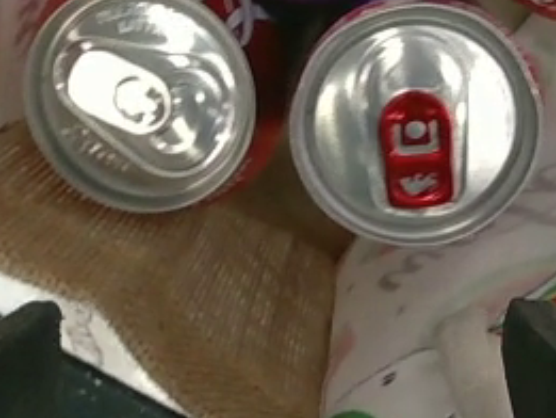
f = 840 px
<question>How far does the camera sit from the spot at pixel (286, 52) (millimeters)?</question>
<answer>204 millimeters</answer>
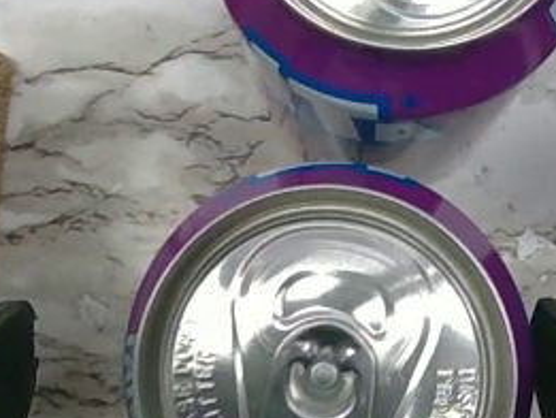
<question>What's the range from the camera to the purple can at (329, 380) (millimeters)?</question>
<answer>119 millimeters</answer>
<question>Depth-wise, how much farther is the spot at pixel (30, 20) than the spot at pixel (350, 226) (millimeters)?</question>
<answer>125 millimeters</answer>
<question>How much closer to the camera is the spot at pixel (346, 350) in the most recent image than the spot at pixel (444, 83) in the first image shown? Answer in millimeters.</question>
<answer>48 millimeters</answer>
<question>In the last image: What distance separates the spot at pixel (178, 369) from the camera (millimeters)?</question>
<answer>122 millimeters</answer>
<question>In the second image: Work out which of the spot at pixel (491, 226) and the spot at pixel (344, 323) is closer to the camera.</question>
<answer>the spot at pixel (344, 323)</answer>
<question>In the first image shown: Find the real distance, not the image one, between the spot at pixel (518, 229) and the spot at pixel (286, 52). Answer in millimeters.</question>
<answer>77 millimeters</answer>
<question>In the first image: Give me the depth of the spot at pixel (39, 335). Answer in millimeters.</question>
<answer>136 millimeters</answer>
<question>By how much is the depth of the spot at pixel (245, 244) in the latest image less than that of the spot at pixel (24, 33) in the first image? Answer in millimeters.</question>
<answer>95 millimeters</answer>
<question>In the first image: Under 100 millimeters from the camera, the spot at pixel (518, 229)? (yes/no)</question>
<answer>no</answer>
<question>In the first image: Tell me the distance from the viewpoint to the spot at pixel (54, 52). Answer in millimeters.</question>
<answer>195 millimeters</answer>
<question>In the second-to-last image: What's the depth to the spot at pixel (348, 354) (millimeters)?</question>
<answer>223 millimeters</answer>
